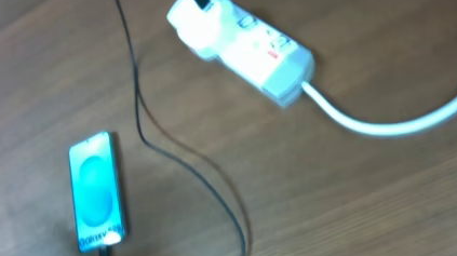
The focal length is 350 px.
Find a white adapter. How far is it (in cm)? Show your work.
Pixel: (223, 32)
Edges: (226, 65), (256, 19)
Apparent size = √((256 - 226)² + (65 - 19)²) = 55 px
True size ≈ 6.7 cm
Depth = focal length × true size / apparent size = 350 × 6.7 / 55 = 42.6 cm
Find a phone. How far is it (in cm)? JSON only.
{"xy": [99, 226], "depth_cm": 42.4}
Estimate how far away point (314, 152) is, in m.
0.382
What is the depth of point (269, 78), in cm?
39.0
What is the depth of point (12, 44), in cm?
57.2
